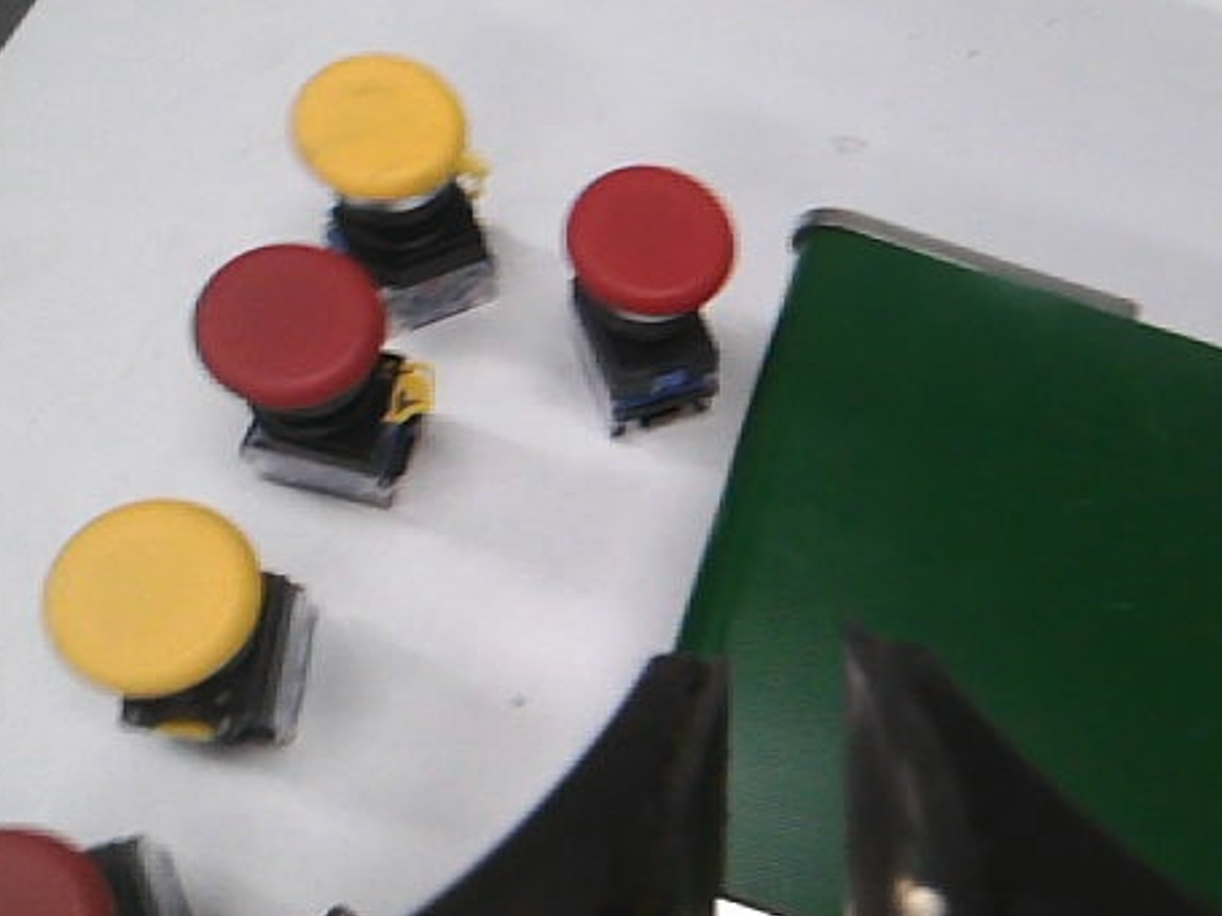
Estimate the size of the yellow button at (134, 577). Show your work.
Actual size ≈ 3.7 cm
Endpoints: (84, 527), (221, 664)
Size in pixels = √((221 - 84)² + (664 - 527)²) = 194 px
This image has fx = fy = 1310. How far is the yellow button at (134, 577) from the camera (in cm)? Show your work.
Depth = focal length · actual size / size in pixels = 1310 · 3.7 / 194 = 25.0 cm
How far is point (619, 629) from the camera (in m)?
0.33
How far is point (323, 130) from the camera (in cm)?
29.0
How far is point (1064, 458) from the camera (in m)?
0.29
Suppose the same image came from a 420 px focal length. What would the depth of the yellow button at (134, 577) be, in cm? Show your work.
Depth = focal length · actual size / size in pixels = 420 · 3.7 / 194 = 8.0 cm
